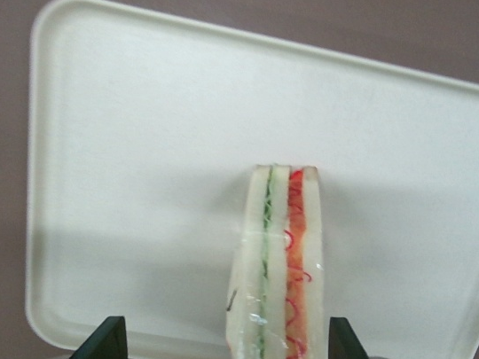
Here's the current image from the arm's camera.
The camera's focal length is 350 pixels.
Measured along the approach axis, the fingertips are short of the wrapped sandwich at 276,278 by 4 centimetres.
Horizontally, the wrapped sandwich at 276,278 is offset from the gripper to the right.
